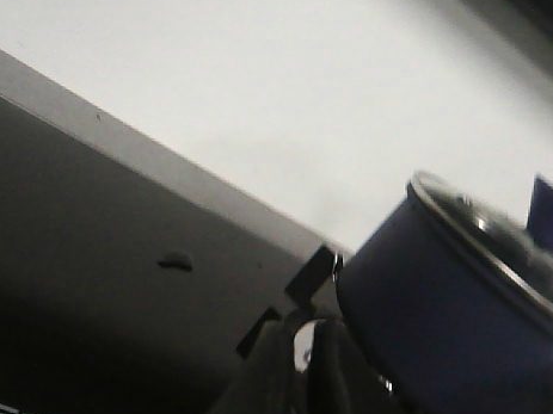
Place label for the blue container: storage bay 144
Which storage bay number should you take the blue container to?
The blue container should go to storage bay 144.
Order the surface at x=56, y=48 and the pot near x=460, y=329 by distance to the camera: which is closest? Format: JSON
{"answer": "pot near x=460, y=329"}
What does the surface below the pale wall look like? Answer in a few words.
A flat, dark grey surface
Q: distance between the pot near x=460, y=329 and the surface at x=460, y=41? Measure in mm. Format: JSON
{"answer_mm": 360}
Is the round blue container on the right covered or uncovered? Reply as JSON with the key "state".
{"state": "covered"}
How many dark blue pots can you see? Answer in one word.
One
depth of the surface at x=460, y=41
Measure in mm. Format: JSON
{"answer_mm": 558}
